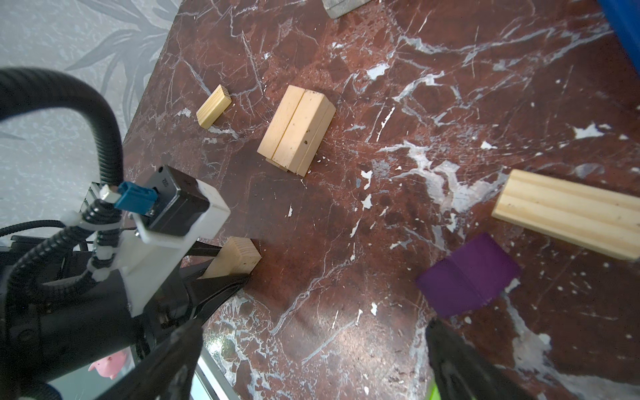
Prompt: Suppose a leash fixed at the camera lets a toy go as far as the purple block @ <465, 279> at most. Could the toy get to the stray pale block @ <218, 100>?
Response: no

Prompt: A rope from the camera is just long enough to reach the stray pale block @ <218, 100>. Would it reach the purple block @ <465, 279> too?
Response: yes

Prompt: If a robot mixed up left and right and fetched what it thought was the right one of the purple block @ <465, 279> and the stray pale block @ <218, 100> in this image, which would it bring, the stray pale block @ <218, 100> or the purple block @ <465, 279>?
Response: the stray pale block

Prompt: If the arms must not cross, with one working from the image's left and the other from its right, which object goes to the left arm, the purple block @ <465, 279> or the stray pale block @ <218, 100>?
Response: the stray pale block

